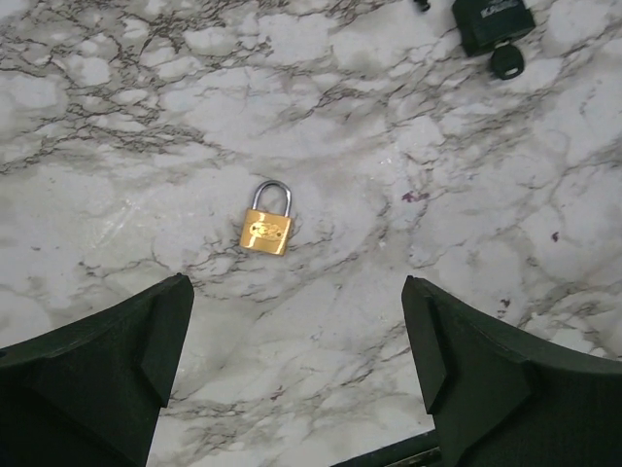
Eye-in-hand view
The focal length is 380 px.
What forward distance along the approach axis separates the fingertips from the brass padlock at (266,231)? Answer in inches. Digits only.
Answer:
5
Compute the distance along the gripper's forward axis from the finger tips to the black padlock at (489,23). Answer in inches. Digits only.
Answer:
10
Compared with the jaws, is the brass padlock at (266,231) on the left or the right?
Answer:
left
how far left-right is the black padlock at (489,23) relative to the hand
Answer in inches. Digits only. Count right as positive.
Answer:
6
